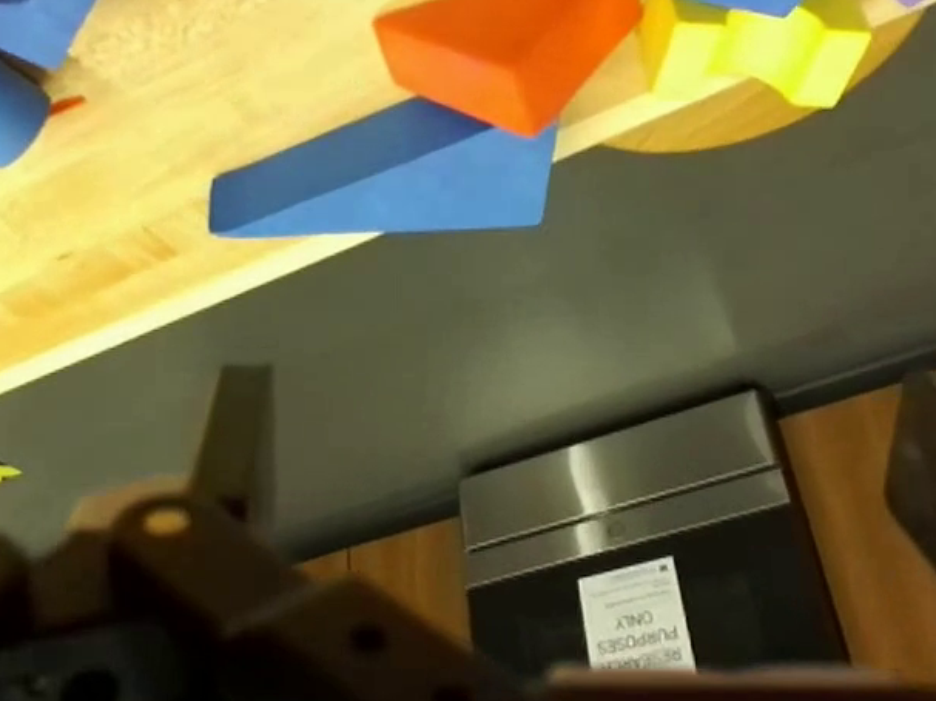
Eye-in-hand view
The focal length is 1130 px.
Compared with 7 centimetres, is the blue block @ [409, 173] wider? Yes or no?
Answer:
No.
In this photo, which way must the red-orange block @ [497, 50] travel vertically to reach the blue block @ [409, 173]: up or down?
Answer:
Down.
